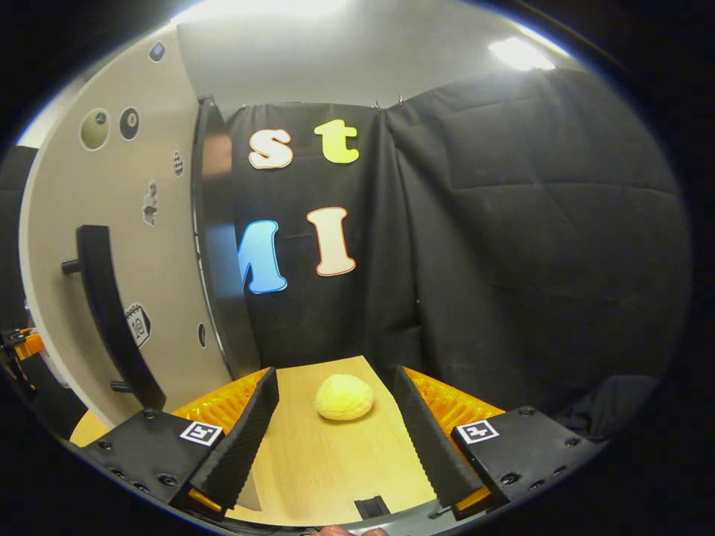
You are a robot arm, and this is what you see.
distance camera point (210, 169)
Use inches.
14.0
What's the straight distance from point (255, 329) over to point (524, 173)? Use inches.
44.3
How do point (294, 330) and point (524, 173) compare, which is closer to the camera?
point (524, 173)
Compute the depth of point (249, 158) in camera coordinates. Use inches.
31.6
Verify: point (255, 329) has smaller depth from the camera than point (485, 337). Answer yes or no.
no
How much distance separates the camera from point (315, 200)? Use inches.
36.7
